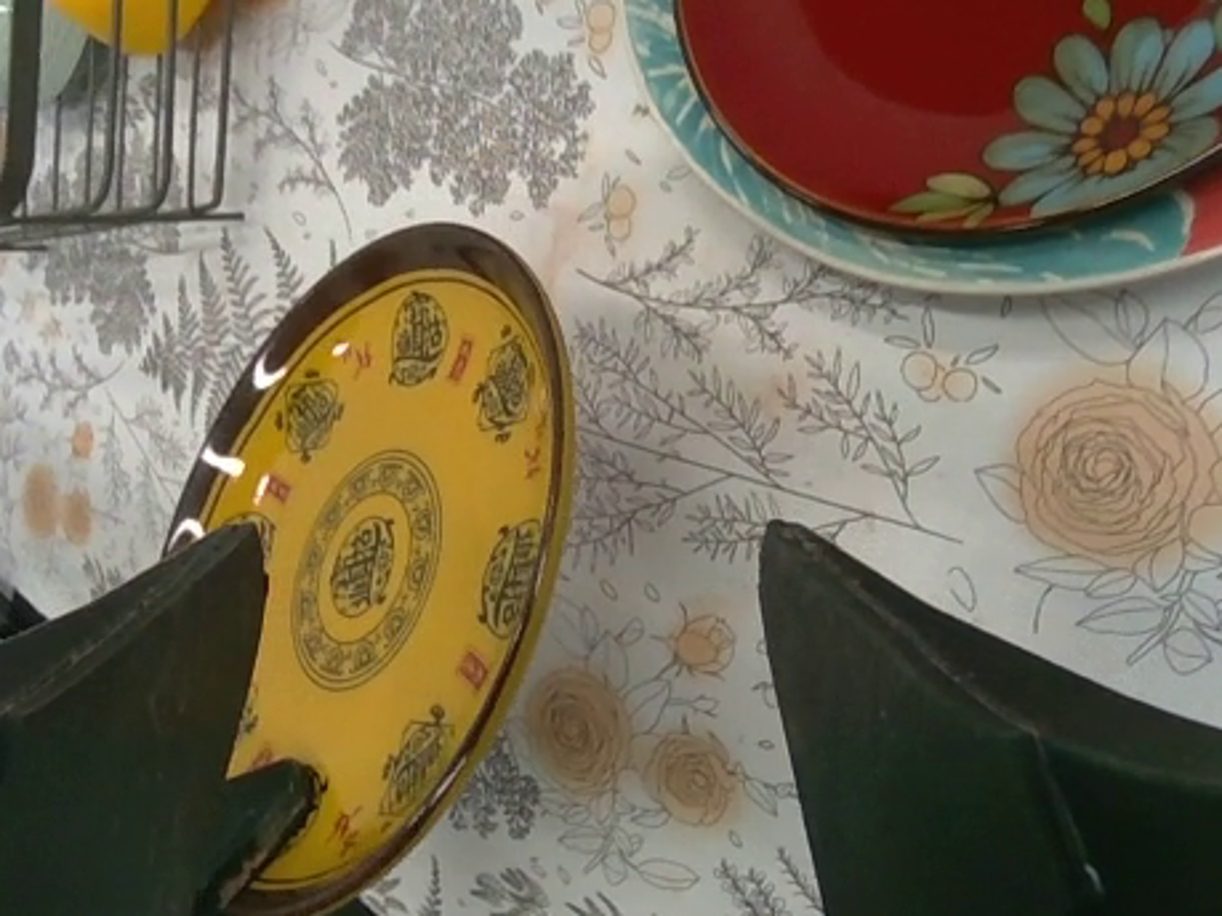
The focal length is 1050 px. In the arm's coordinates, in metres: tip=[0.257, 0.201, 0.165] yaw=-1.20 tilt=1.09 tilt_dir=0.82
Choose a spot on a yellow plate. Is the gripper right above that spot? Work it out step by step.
Yellow plate: at (392, 440)
Going straight down, the gripper lands at: (897, 514)
Error right in the image ≈ -0.082 m
Error up in the image ≈ 0.017 m
Image right, in the arm's axes = (cos(yaw), sin(yaw)) = (cos(-1.20), sin(-1.20)) = (0.362, -0.932)
Image up, in the arm's axes = (-sin(yaw), cos(yaw)) = (0.932, 0.362)
Move = error right × image right + error up × image up = -0.082 × (0.362, -0.932) + 0.017 × (0.932, 0.362) = (-0.014, 0.083) m
New position = tip + move = (0.257, 0.201) + (-0.014, 0.083) = (0.243, 0.284) m
Distance to move = √((-0.014)² + 0.083²) = 0.084 m
Lined up (within 0.02 m)? 0.084 ≥ 0.02, so no
